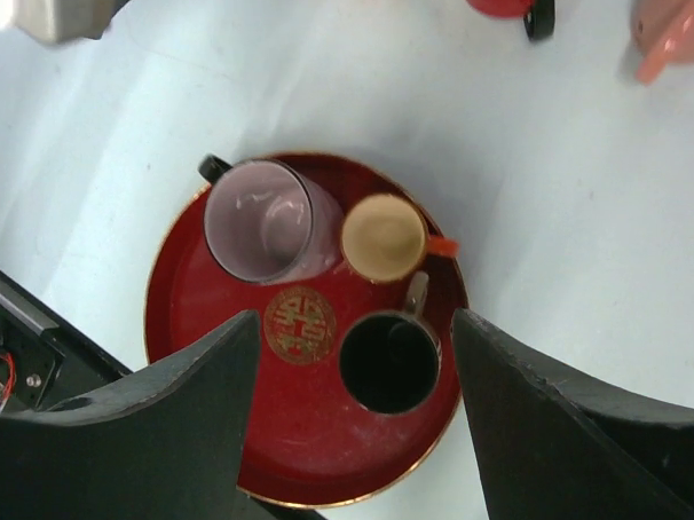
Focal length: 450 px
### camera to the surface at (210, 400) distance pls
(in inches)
3.9 in

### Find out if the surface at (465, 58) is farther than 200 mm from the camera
yes

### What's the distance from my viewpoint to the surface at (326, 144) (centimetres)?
39.9 cm

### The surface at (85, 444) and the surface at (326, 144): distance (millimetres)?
365 mm

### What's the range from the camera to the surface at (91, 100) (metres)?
0.488 m

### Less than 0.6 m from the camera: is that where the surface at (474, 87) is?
yes

